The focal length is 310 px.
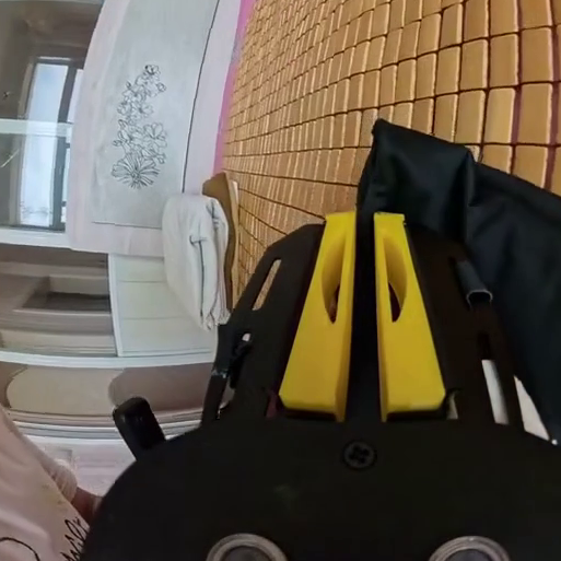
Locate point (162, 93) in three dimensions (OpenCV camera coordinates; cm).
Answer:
(-43.3, -59.3, 89.4)

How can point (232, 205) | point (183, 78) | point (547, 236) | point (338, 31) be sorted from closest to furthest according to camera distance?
1. point (547, 236)
2. point (338, 31)
3. point (232, 205)
4. point (183, 78)

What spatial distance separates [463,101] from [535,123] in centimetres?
5.8

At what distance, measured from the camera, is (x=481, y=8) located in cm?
12.2

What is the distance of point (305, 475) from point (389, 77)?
0.938ft

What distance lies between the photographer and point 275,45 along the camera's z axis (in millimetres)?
512

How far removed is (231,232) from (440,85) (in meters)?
0.572

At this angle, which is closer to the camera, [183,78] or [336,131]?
[336,131]

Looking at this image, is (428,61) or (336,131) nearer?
(428,61)

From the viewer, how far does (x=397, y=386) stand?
0.064 meters

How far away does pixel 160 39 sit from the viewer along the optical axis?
820 millimetres

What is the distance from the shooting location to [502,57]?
121mm

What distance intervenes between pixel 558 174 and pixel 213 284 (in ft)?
2.096

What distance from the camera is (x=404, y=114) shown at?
209 millimetres

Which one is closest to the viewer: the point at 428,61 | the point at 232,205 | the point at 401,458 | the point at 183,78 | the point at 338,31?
the point at 401,458

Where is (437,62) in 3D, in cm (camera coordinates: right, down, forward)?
(11.2, -16.0, 16.8)

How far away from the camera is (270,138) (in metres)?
0.509

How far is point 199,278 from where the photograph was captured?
66.6 cm

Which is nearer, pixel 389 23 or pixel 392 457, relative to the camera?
pixel 392 457

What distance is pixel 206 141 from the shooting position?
99.3 cm

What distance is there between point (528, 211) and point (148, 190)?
1.095m

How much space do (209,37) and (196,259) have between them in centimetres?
80.6

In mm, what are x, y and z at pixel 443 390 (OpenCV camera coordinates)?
(34, 26, 60)
